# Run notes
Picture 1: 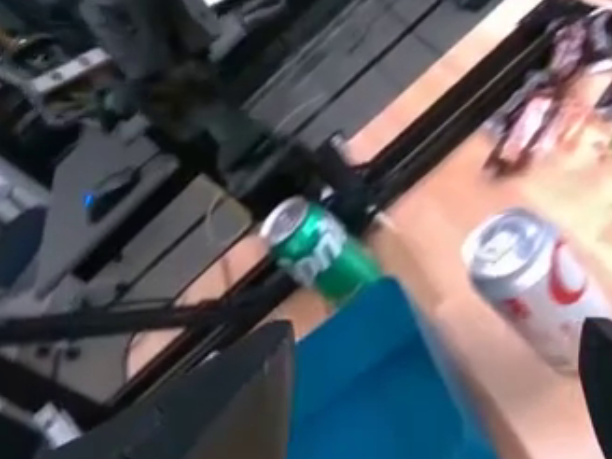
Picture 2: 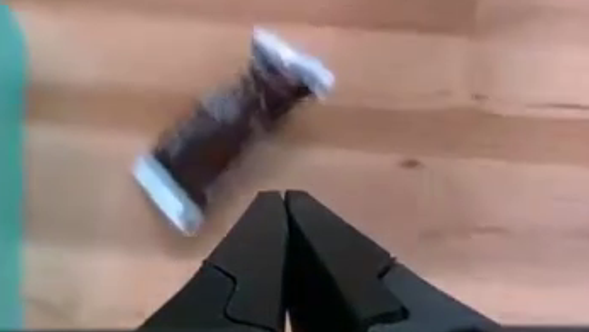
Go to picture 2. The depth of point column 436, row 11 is 0.21 metres.
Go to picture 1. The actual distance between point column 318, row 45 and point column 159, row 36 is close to 3.49 metres.
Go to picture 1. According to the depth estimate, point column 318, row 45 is 3.75 metres from the camera.
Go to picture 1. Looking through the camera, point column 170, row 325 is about 0.71 metres away.
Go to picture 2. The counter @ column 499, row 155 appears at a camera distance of 0.21 metres.
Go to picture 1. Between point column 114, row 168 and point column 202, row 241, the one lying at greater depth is point column 202, row 241.
